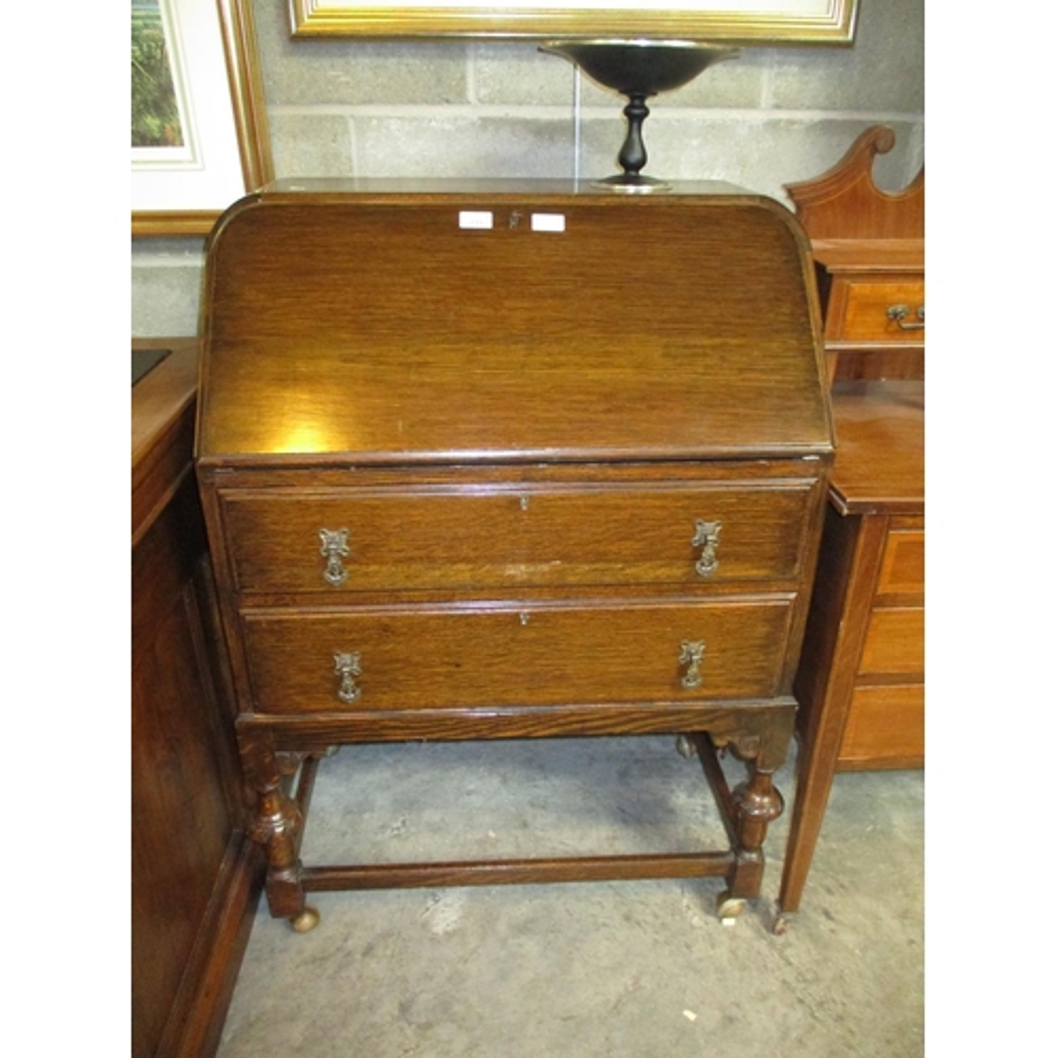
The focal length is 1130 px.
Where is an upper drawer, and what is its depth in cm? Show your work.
Pixel: (515, 536)
Edge pixels: (231, 544), (803, 532)
Size in pixels = √((803 - 231)² + (544 - 532)²) = 572 px
True size ≈ 70.8 cm
Depth = focal length · true size / size in pixels = 1130 · 70.8 / 572 = 139.9 cm
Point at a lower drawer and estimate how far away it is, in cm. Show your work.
Pixel: (515, 657)
Edge pixels: (248, 661), (786, 644)
Size in pixels = √((786 - 248)² + (661 - 644)²) = 538 px
True size ≈ 70.3 cm
Depth = focal length · true size / size in pixels = 1130 · 70.3 / 538 = 147.7 cm
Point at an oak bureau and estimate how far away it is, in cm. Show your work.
Pixel: (508, 491)
Edge pixels: (496, 187), (527, 879)
Size in pixels = √((527 - 496)² + (879 - 187)²) = 693 px
True size ≈ 86.7 cm
Depth = focal length · true size / size in pixels = 1130 · 86.7 / 693 = 141.4 cm
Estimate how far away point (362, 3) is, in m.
1.65
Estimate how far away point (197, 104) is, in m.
1.67
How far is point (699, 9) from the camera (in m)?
1.68
